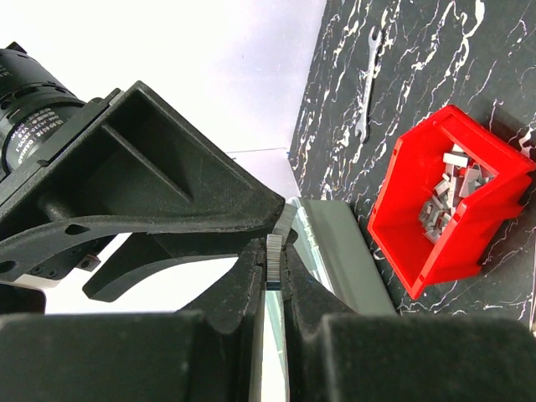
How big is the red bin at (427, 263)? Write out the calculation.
Real size ~ 18.2 cm
Edges: (394, 269), (489, 132)
Size in the image = sqrt((489 - 394)**2 + (269 - 132)**2) = 167 px
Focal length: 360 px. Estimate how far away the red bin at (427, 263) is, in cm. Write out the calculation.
Depth = focal length * real size / size in the image = 360 * 18.2 / 167 = 39.2 cm
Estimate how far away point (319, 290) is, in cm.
9.2
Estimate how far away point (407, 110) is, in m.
0.508
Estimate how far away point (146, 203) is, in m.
0.145
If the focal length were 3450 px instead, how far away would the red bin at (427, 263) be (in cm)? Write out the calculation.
Depth = focal length * real size / size in the image = 3450 * 18.2 / 167 = 376.0 cm
